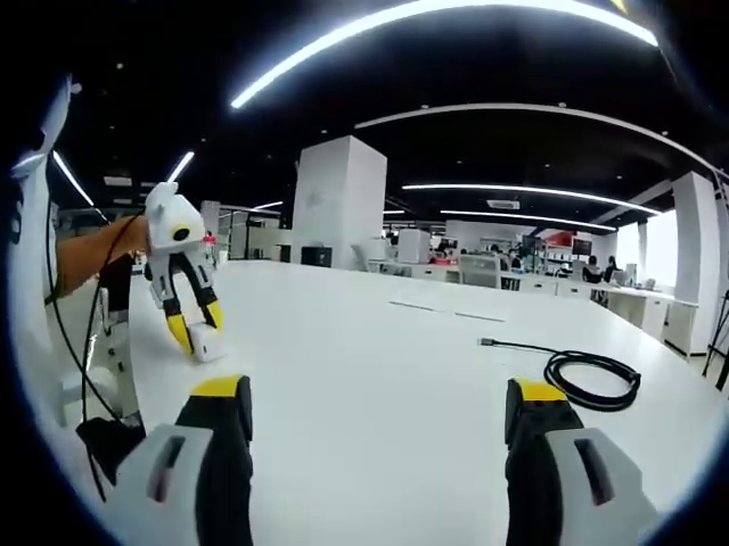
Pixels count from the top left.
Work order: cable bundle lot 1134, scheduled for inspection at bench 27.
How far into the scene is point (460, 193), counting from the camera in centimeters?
500.1 cm
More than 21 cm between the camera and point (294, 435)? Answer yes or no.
No
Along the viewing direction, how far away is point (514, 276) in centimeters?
217.4 cm
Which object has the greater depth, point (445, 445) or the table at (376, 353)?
The table at (376, 353)
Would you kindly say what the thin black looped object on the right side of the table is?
A coiled black cable
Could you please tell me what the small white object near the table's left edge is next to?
It is between the yellow tips of the other gripper on the left.
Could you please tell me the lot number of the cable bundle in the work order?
Lot 1134
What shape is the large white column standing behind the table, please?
It is a tall rectangular block with flat sides.
